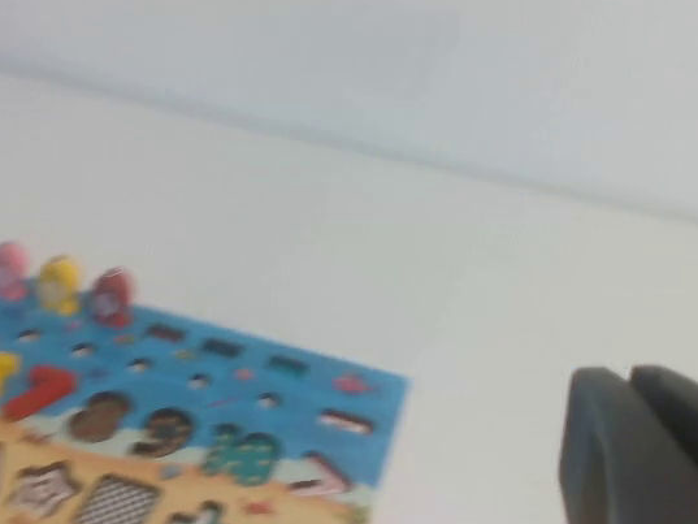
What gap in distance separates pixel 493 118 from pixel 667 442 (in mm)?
656

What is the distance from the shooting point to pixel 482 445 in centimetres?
46.7

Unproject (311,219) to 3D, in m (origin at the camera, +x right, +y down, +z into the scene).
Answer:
(-0.032, -0.036, 0.660)

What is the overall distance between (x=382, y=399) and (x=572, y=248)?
0.890 feet

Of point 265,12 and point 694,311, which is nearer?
point 694,311

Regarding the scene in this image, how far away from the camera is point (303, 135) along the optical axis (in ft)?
2.536

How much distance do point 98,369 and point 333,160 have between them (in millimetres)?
358

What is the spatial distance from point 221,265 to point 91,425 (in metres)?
0.184

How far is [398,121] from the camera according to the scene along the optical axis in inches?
29.29

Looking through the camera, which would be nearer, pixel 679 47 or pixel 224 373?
pixel 224 373

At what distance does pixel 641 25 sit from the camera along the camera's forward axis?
2.140 ft

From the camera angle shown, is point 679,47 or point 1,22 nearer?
point 679,47

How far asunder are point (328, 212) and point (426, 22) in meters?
0.186

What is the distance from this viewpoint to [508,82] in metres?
0.701

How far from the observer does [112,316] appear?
49.9 centimetres

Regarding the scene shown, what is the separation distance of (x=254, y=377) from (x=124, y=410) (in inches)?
3.14

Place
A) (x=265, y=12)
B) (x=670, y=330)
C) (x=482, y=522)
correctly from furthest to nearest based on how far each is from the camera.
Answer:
(x=265, y=12)
(x=670, y=330)
(x=482, y=522)

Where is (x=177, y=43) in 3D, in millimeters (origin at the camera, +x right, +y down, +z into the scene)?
(-165, -210, 755)

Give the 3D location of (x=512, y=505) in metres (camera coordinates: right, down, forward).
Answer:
(0.089, 0.133, 0.432)

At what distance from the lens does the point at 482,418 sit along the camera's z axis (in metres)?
0.486

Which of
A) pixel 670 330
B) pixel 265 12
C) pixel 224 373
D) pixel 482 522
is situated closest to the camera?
pixel 482 522

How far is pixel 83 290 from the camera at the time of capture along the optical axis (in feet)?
1.764

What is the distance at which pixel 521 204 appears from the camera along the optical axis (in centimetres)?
72.6
